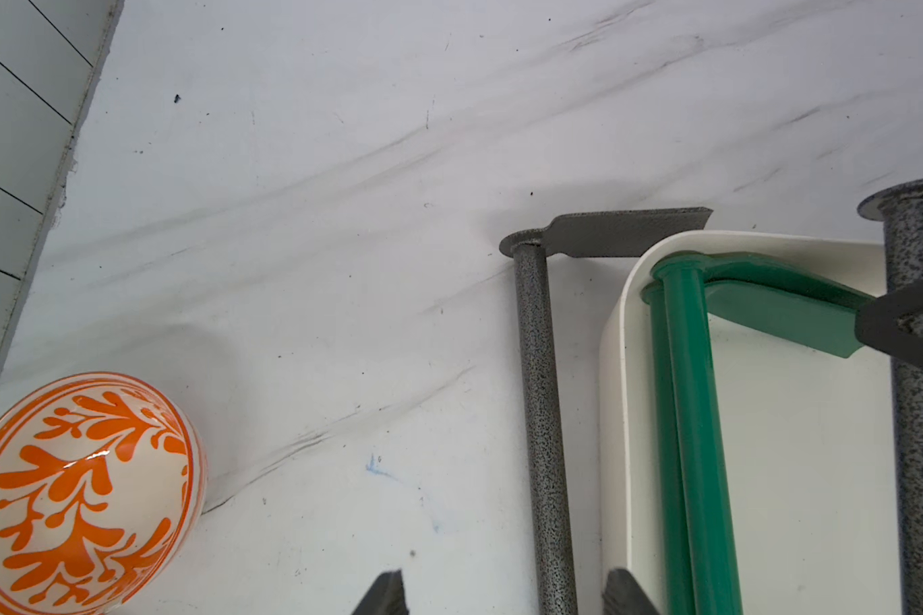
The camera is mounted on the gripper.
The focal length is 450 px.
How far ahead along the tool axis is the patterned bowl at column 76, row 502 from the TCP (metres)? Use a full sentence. The remaining forward travel before the fingers are even with the patterned bowl at column 76, row 502 is 0.125 m.
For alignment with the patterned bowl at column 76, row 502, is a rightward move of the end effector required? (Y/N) N
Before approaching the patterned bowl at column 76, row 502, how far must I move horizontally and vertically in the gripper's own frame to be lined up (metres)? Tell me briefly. Move 0.228 m left and 0.107 m down.
